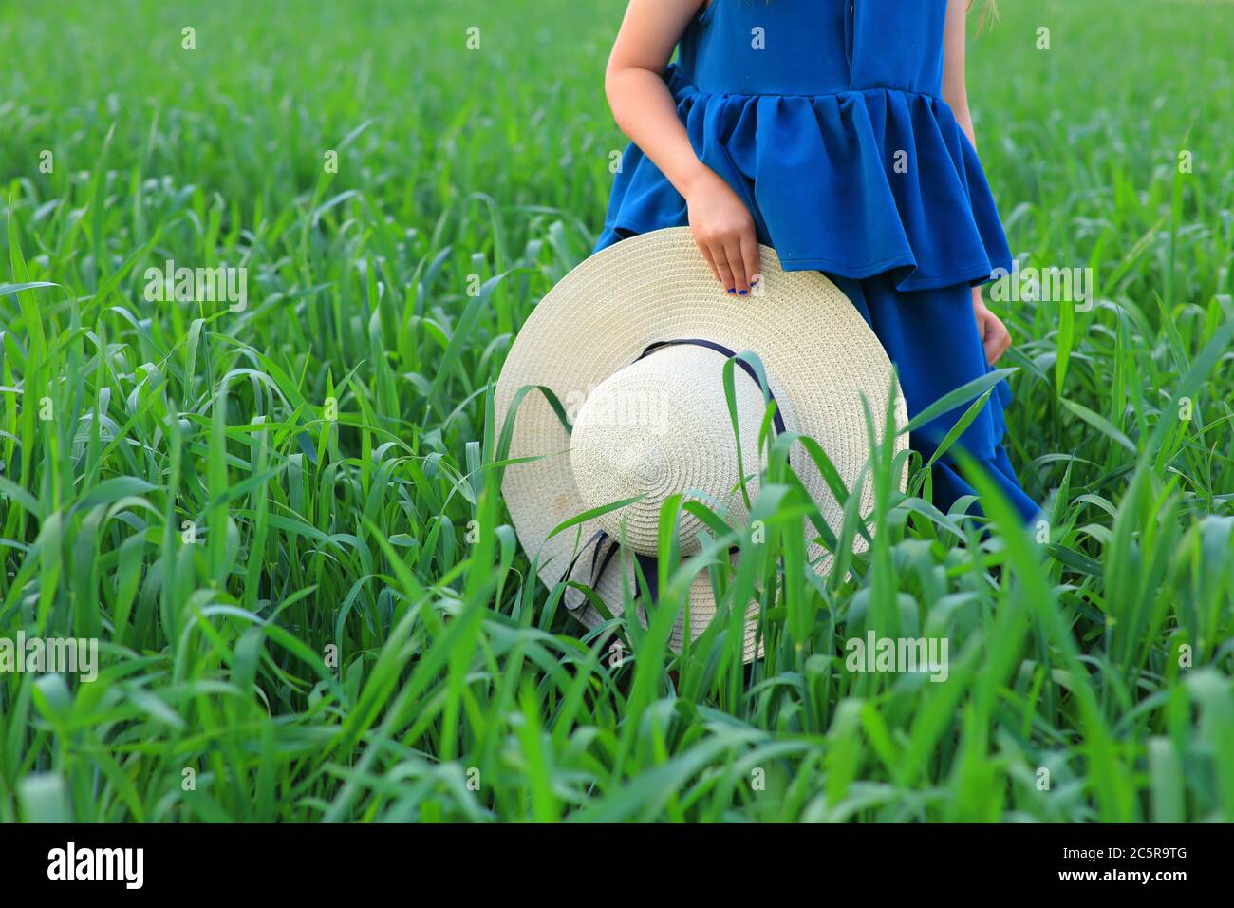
The straw hat seen at (x=677, y=409): how wide (metres)? Answer: It measures about 0.41 m.
At what distance from the camera does the straw hat seen at (x=677, y=409) appear (metres)? Answer: I'd say 1.60 m.
